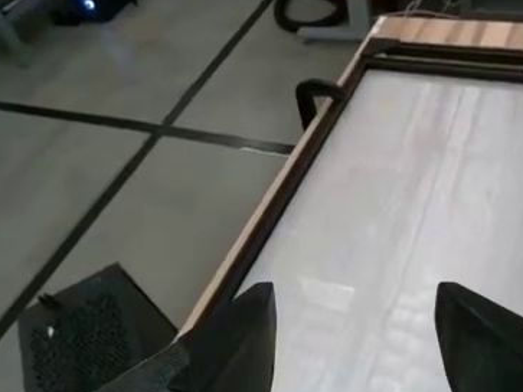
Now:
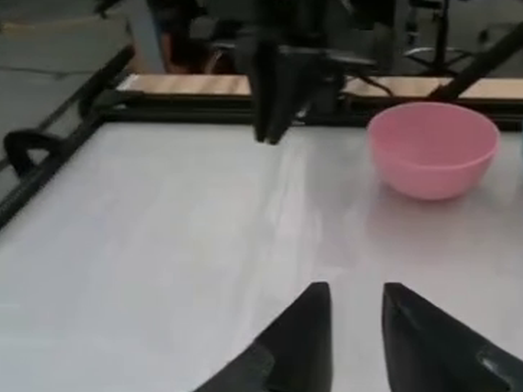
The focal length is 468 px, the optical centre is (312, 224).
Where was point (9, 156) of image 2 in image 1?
[299, 100]
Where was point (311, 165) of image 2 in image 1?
out of view
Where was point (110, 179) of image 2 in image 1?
[384, 128]
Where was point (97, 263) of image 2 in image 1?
[390, 204]
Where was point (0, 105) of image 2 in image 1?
[207, 7]
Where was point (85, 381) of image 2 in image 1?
[400, 295]
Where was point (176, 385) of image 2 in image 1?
hidden
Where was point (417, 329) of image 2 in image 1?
on the gripper
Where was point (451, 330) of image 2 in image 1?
on the gripper
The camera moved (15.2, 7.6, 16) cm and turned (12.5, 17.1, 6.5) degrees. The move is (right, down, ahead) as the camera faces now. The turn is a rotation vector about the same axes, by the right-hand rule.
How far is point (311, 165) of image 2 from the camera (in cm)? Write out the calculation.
In image 1: out of view, so can't triangulate
Depth ≈ 63.7 cm
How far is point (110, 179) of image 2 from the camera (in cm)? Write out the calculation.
In image 1: (384, 128)
Lens distortion: small
With the camera's turn undone = (384, 128) rotated by (-12.5, -17.1, -6.5) degrees = (238, 232)
Shift in x = 238 - 110 = 128 px
Pixels from centre = 238 - 312 = -74 px
Depth = (focal length × move right - pixels from centre × move ahead) / shift = (468 × 15.2 - (-74) × 16) / 128 = (7113.6 - (-1184)) / 128 = 8297.6 / 128 = 64.8 cm
